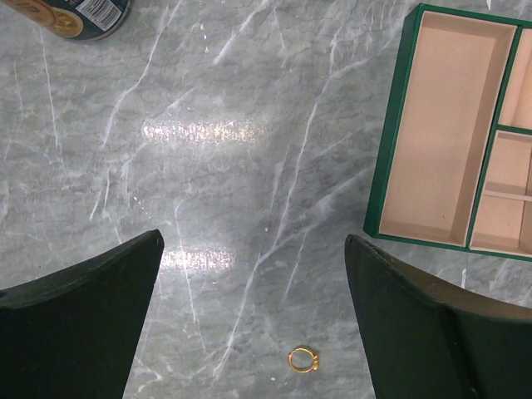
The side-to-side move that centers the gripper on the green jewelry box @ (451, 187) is 14.3cm right.
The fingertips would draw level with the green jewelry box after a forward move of 8.0cm.
